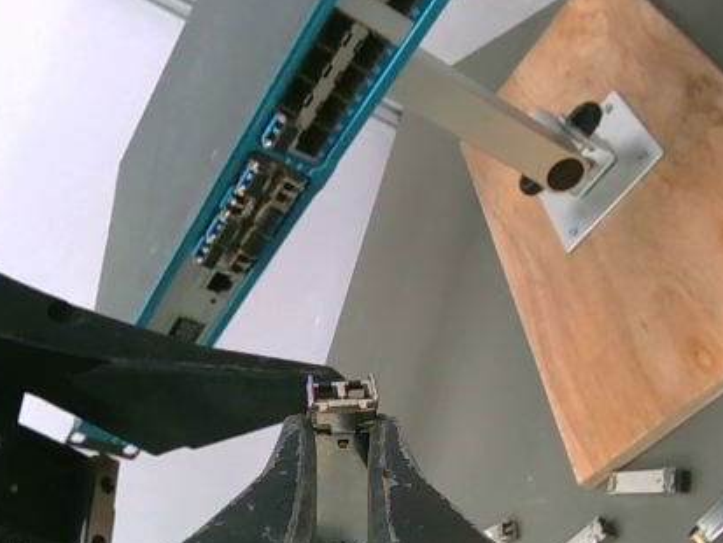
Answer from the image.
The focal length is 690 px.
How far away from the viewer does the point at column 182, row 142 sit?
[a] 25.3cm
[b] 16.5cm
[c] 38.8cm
c
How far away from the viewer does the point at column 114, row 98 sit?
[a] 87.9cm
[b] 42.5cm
a
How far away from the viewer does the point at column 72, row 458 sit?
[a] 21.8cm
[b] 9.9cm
a
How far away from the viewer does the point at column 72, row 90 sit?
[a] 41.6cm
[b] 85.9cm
b
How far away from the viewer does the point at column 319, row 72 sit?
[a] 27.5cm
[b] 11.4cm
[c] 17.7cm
a
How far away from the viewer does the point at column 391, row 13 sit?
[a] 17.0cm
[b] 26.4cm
b
